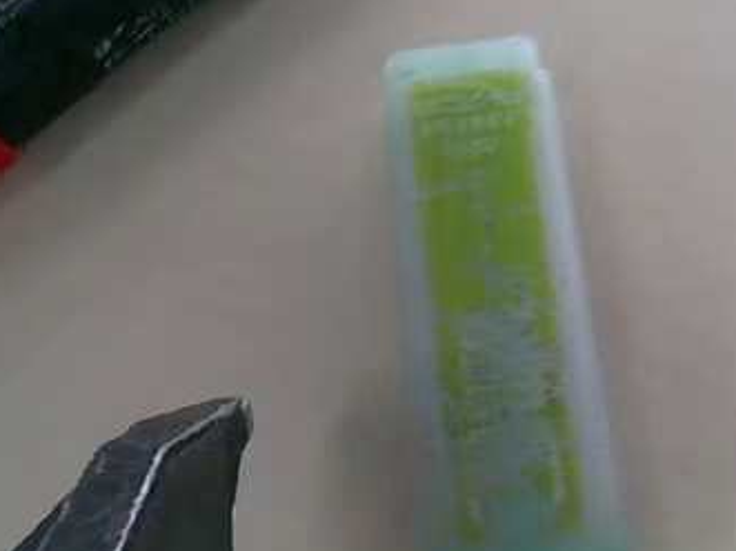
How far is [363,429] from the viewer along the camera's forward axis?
118 millimetres

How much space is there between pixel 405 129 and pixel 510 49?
20 millimetres

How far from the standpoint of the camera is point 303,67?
0.462 ft

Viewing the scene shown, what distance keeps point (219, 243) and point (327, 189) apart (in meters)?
0.018

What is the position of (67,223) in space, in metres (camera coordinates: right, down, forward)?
(-0.045, -0.008, 0.137)

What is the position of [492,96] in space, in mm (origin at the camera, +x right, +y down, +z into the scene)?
(17, -25, 123)

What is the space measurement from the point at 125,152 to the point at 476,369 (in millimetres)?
66

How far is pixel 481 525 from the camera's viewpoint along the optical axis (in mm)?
105

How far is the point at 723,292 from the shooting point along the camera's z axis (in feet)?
0.393

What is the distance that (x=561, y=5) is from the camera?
14.0 centimetres

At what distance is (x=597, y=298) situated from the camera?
12.2 cm

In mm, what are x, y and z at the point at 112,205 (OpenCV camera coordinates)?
(-38, -10, 137)

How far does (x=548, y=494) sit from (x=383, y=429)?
2.4 centimetres

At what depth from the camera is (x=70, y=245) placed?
0.446 feet

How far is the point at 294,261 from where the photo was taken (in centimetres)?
13.0

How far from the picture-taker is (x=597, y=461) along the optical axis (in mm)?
107

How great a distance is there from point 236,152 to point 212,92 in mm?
11
